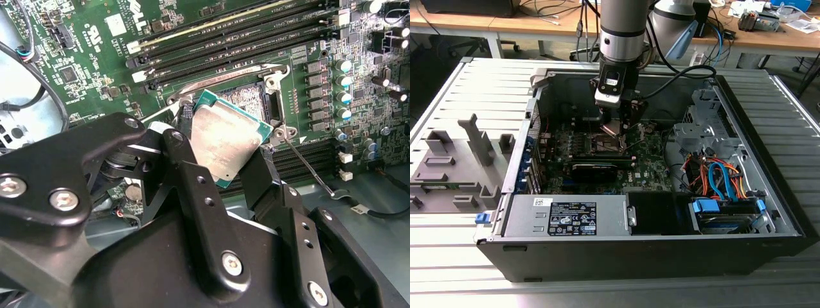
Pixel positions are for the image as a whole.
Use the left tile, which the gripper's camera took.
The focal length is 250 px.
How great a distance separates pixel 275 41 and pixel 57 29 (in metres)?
0.16

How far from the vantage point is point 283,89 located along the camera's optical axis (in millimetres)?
209

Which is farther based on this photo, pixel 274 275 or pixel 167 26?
pixel 167 26

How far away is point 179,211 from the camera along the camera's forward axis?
0.08 m

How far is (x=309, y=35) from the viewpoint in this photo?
7.32 inches

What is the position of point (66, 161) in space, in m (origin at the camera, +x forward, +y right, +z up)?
(0.074, -0.040, -0.003)

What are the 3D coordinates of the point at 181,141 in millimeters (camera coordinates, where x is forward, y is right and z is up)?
(120, -11, 5)

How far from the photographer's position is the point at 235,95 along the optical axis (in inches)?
8.22

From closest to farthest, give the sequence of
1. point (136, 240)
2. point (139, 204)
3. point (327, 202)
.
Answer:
point (136, 240) → point (327, 202) → point (139, 204)

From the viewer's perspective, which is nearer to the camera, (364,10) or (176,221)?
(176,221)

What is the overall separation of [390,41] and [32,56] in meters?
0.27

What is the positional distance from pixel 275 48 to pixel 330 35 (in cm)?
3.9

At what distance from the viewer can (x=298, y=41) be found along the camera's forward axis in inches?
7.44

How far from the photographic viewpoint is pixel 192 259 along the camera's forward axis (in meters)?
0.07

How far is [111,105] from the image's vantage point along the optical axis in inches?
8.51

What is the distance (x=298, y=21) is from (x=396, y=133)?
139mm

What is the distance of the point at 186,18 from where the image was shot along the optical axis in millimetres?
183

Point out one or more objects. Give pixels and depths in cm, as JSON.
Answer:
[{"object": "cpu", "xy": [223, 138], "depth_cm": 14.8}]
